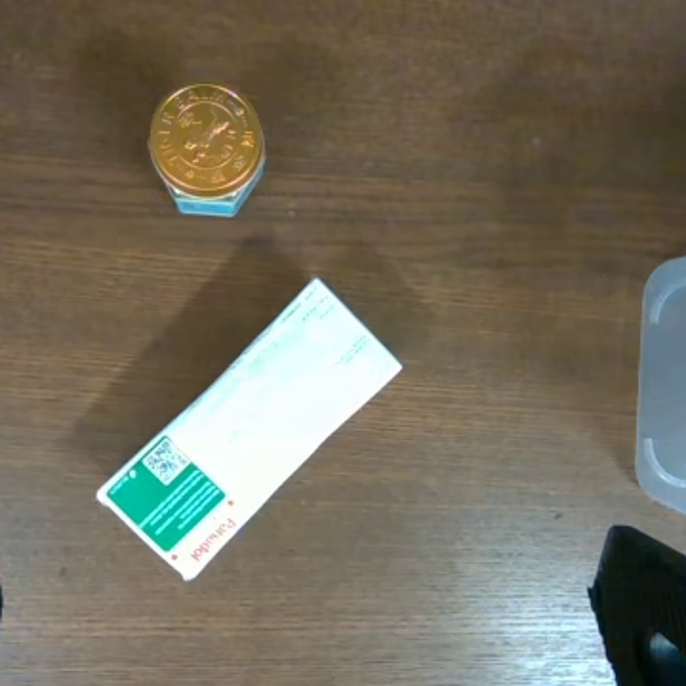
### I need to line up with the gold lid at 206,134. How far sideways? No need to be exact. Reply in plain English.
Probably 3 cm left.

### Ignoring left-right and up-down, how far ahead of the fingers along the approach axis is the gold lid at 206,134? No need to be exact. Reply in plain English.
Roughly 16 cm ahead of the tips.

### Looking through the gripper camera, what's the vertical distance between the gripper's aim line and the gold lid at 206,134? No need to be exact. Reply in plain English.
A correction of 4 cm up.

